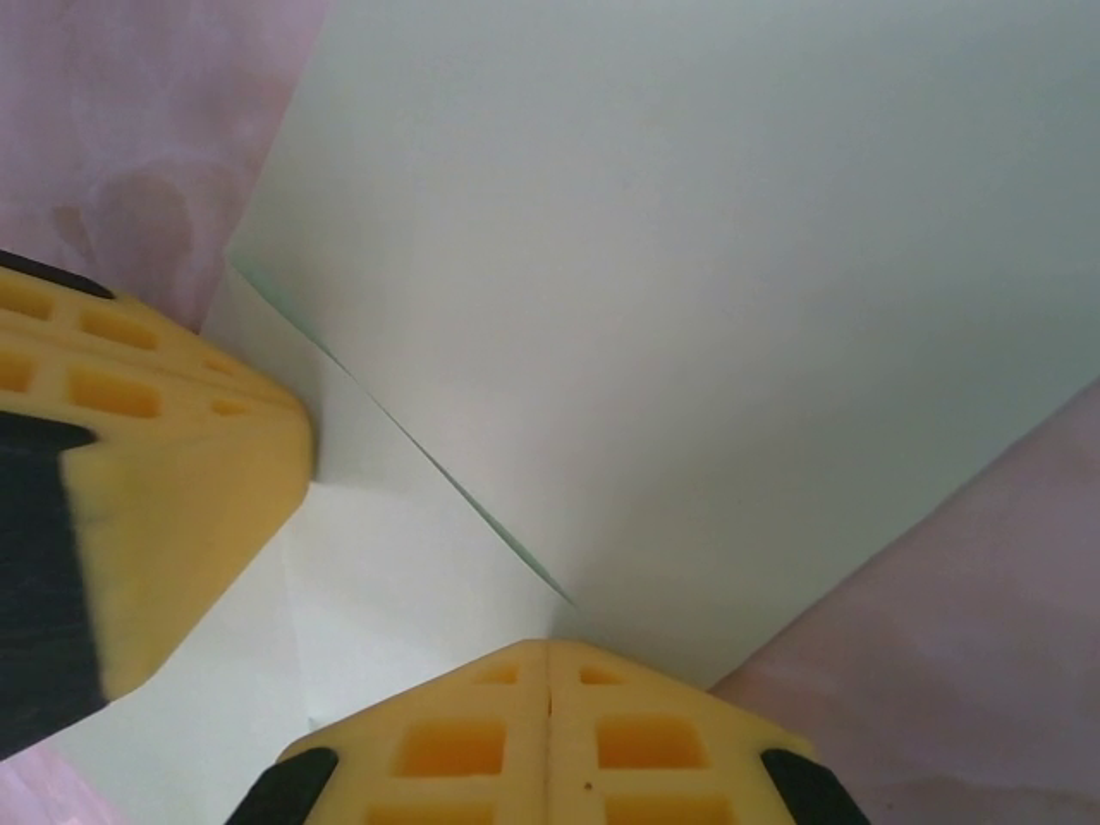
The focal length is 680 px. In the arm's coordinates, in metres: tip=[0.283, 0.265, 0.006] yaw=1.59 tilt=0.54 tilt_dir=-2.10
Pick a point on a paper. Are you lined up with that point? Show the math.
Paper: at (715, 279)
Going straight down, the gripper lands at: (556, 673)
Error right in the image ≈ 0.020 m
Error up in the image ≈ 0.053 m
Image right, in the arm's axes = (cos(yaw), sin(yaw)) = (cos(1.59), sin(1.59)) = (-0.019, 1.000)
Image up, in the arm's axes = (-sin(yaw), cos(yaw)) = (-1.000, -0.019)
Move = error right × image right + error up × image up = 0.020 × (-0.019, 1.000) + 0.053 × (-1.000, -0.019) = (-0.053, 0.019) m
Goal = tip + move = (0.283, 0.265) + (-0.053, 0.019) = (0.230, 0.284) m
Length of the move = √((-0.053)² + 0.019²) = 0.056 m
Lined up (within 0.02 m)? 0.056 ≥ 0.02, so no
